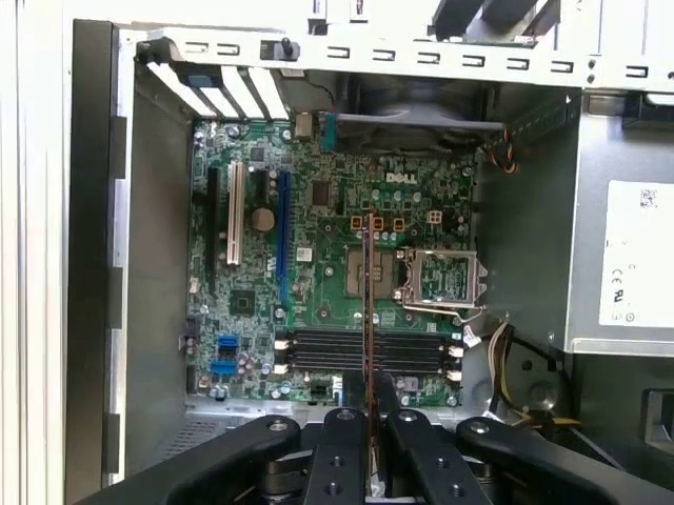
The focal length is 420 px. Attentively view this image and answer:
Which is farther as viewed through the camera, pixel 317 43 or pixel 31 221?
pixel 31 221

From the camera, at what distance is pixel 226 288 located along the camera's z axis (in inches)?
14.36

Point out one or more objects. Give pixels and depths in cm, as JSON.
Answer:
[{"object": "metal-framed processor socket", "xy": [442, 275], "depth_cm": 36.6}]

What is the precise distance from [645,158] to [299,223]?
24.5 centimetres

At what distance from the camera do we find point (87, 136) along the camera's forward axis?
20.4cm

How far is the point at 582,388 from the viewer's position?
0.366m

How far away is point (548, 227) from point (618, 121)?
0.067 meters

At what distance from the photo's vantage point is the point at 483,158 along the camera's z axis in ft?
1.190

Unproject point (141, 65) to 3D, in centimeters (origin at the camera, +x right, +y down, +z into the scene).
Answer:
(-11.8, -11.5, 24.8)

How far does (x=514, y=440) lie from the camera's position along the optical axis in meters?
0.102

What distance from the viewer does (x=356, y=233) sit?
357 mm

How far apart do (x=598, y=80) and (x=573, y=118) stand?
0.025 meters

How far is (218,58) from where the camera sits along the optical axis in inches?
7.89

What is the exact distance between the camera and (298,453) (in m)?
0.105

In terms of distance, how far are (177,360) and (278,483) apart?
278mm

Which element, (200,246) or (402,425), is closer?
(402,425)

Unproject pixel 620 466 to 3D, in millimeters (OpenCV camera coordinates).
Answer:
(194, 144, 283)

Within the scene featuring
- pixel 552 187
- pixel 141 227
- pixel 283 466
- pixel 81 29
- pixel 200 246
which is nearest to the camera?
pixel 283 466
